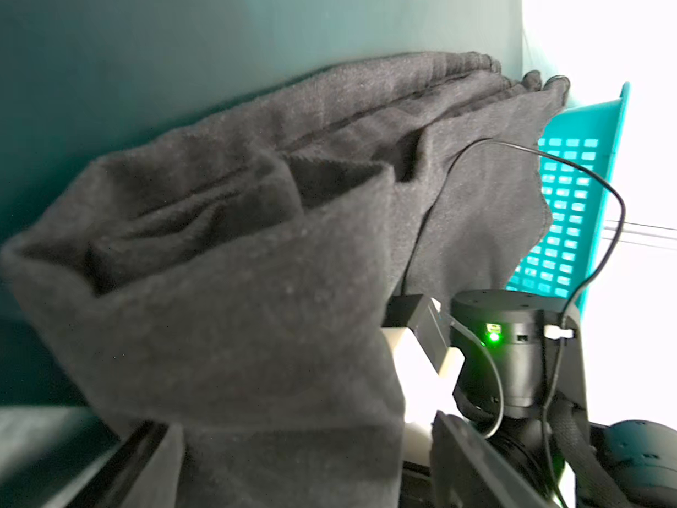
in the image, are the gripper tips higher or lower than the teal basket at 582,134 Lower.
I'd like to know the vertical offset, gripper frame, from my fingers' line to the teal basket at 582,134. Up: 0.6cm.
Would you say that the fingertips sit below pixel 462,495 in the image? No.
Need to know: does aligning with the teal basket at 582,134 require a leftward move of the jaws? No.
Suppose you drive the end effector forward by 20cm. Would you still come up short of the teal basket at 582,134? Yes.
